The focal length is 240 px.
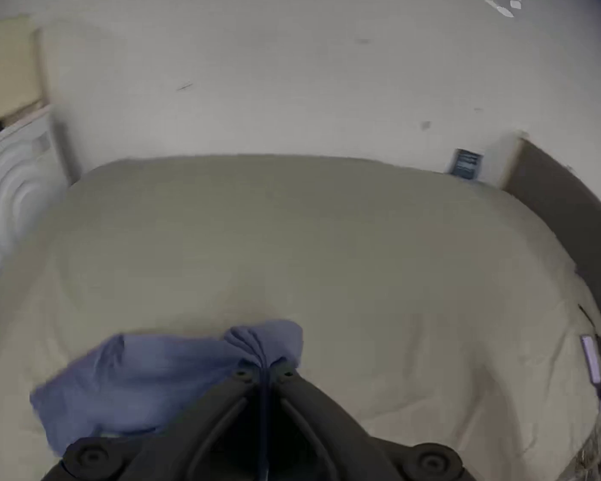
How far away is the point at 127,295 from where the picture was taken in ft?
1.123

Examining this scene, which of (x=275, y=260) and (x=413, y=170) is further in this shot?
(x=413, y=170)

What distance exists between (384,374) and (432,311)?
0.167 m

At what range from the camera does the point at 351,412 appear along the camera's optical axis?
0.261 meters

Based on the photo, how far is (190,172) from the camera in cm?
72.8

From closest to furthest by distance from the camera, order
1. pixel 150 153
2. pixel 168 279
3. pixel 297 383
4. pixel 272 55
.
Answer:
pixel 297 383, pixel 168 279, pixel 272 55, pixel 150 153

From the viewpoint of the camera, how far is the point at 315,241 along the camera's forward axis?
0.505 metres

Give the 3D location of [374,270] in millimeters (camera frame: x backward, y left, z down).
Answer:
(-460, -144, 56)

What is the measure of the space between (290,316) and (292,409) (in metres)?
0.301

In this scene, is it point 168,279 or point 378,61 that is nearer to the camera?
point 168,279

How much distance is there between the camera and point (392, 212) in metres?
0.639

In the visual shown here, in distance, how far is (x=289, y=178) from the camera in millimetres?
727

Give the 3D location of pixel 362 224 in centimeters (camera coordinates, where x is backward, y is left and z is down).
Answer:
(-57.4, -14.8, -3.8)

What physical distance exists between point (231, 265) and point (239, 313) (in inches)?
4.13

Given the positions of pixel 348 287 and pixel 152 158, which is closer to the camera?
pixel 348 287

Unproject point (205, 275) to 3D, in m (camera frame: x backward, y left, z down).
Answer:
(-0.403, 0.167, 0.060)

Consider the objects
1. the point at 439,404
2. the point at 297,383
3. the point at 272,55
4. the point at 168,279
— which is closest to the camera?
the point at 297,383

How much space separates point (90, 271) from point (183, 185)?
375mm

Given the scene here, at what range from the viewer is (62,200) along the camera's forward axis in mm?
559

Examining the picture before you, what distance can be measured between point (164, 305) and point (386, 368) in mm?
361

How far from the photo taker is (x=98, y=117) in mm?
708

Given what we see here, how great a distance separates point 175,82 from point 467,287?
1.103 m

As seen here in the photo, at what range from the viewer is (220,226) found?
1.684 ft
